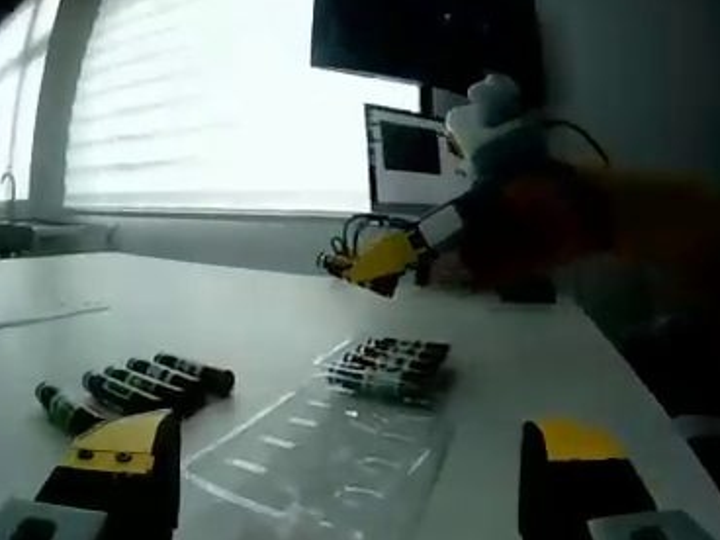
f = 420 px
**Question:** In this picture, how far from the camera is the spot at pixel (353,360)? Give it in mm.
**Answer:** 300 mm

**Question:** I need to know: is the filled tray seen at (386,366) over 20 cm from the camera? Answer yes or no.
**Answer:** yes

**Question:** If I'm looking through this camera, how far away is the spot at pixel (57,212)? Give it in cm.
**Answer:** 168.7 cm

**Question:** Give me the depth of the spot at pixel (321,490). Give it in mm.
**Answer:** 169 mm

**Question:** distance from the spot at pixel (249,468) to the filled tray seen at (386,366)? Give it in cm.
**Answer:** 13.3 cm

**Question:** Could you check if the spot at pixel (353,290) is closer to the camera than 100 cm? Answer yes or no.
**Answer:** yes

